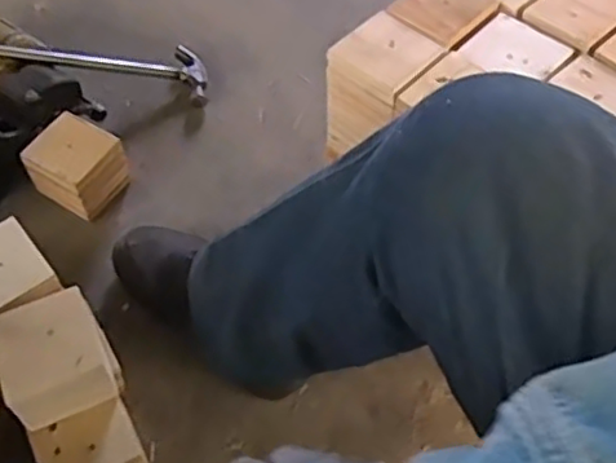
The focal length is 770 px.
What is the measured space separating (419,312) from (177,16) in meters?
0.827

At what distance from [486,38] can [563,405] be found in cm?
58.0

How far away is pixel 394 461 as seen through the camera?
0.791 m

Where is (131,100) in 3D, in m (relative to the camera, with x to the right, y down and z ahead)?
(-0.253, -0.187, 1.096)

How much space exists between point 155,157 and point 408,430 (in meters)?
0.501

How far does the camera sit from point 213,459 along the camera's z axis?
2.685ft

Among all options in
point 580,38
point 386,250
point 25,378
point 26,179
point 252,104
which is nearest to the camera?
point 386,250

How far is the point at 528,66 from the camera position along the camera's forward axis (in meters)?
0.816

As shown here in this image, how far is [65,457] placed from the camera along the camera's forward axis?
75.3 cm

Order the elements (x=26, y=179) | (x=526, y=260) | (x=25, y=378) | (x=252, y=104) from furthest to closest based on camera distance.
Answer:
(x=252, y=104), (x=26, y=179), (x=25, y=378), (x=526, y=260)

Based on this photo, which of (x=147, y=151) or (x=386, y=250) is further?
(x=147, y=151)

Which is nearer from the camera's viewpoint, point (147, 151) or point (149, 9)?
point (147, 151)

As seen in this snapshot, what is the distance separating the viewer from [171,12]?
1.186 m

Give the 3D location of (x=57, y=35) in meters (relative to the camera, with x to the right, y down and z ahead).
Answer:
(-0.392, -0.306, 1.199)

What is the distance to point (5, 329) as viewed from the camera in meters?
0.722

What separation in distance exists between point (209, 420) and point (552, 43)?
54.8 cm

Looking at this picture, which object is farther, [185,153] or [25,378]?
[185,153]

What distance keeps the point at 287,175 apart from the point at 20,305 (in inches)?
16.10

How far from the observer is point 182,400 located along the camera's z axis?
855mm

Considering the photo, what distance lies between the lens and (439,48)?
82.6 cm

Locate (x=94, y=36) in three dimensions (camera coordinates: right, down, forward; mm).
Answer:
(-328, -299, 1179)

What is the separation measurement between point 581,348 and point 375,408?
1.625ft

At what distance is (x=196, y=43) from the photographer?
3.771 feet
